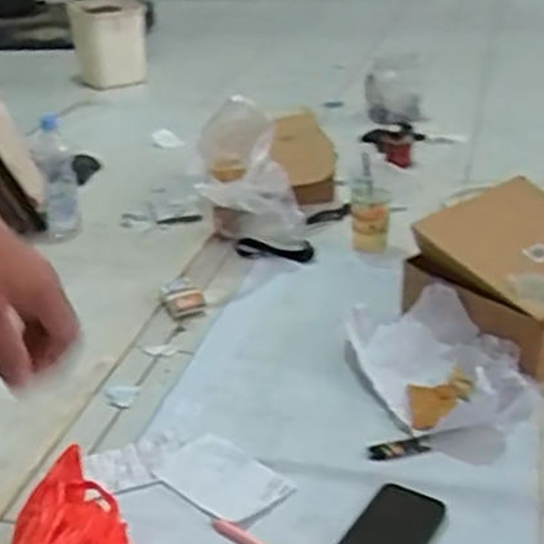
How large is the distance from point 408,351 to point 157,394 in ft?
1.173

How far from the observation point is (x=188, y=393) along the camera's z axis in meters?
1.163

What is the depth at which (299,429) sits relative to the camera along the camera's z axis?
3.591 ft

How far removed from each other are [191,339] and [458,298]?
408 millimetres

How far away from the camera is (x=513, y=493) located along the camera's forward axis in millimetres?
967

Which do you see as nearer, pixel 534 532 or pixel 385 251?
pixel 534 532

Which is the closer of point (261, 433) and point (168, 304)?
point (261, 433)

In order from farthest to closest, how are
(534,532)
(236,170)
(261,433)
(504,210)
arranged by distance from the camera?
(236,170) > (504,210) > (261,433) > (534,532)

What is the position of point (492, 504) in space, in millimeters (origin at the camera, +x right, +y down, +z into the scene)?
(247, 262, 951)

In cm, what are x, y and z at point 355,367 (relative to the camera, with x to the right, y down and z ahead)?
(11.7, 13.5, 119.5)

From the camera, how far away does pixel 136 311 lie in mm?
1388

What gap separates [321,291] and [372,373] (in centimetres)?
26.1

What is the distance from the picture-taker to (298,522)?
935mm

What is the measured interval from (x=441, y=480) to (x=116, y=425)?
42.8cm

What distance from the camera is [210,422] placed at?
1102mm

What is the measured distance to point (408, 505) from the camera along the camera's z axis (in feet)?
3.117

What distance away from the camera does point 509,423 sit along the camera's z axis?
107.5cm

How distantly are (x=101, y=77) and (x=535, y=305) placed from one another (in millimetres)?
1958

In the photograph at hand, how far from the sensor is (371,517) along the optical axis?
3.068 ft

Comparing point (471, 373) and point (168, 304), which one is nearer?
point (471, 373)

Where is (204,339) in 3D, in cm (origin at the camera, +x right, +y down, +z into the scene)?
(-10.6, 10.6, 129.6)

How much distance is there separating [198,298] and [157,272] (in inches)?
6.21

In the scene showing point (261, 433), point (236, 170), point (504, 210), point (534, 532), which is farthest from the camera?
point (236, 170)
